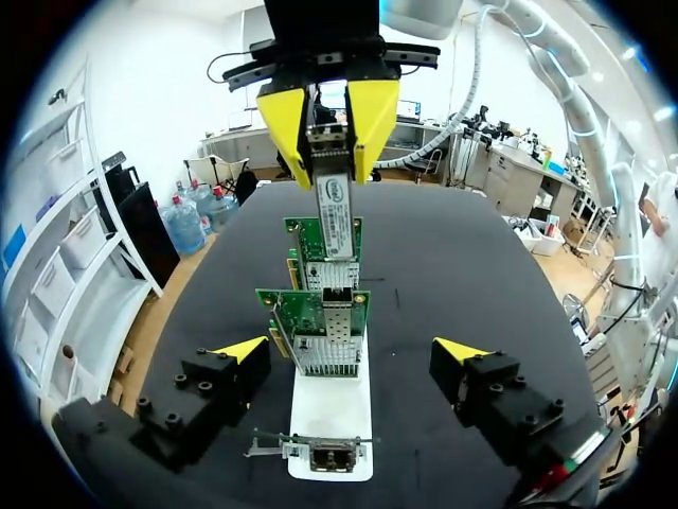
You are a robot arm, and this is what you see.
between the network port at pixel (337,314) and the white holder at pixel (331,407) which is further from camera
the white holder
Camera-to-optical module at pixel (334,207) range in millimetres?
approx. 104 mm
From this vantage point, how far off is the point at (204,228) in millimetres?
approx. 1591 mm
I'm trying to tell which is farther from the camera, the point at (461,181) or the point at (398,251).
the point at (461,181)
